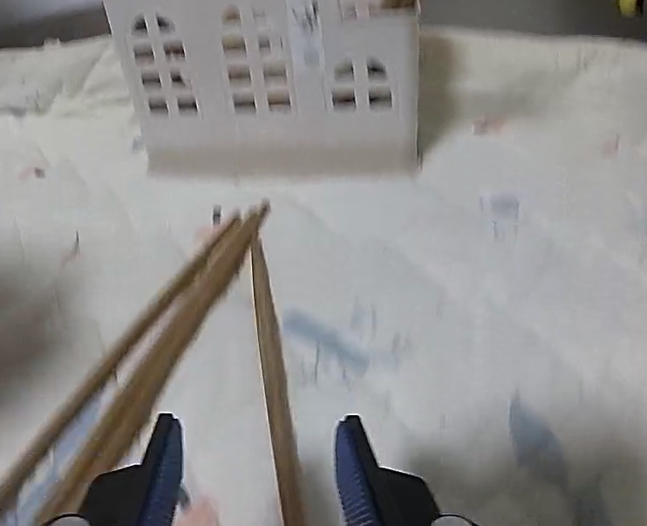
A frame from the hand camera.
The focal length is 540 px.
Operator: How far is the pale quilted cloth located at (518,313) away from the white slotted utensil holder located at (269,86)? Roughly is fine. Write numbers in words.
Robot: one hundred ninety-three millimetres
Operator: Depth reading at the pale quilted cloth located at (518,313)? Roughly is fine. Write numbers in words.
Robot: two hundred forty-three millimetres
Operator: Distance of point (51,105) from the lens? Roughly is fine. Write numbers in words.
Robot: four hundred thirty-six millimetres
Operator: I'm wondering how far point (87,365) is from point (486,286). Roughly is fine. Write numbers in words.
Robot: one hundred ninety-eight millimetres
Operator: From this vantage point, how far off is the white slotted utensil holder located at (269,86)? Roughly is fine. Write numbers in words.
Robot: three hundred fourteen millimetres
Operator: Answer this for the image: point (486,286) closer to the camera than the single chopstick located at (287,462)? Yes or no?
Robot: no
